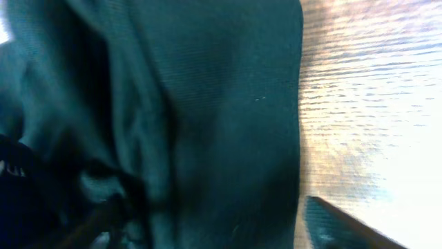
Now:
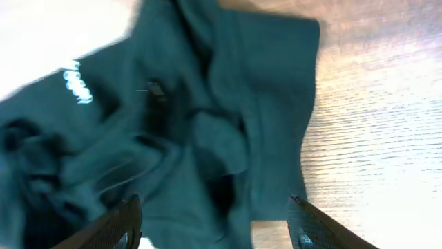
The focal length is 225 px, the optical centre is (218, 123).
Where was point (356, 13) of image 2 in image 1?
out of view
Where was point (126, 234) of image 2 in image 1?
on the gripper
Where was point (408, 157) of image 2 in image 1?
out of view
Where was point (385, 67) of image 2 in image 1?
out of view
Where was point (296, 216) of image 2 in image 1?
on the gripper
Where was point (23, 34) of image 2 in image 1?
out of view
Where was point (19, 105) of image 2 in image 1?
out of view
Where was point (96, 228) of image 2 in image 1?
on the gripper
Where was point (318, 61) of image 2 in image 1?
out of view
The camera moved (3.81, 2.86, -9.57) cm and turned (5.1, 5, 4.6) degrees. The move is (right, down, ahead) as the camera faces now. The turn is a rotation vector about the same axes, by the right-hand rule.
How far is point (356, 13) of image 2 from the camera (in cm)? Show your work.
Same point in image 1: out of view, so can't triangulate
Estimated depth ≈ 16.1 cm
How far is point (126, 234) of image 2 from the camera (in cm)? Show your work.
Same point in image 1: it moves with the camera, so can't triangulate
Estimated depth ≈ 7.8 cm
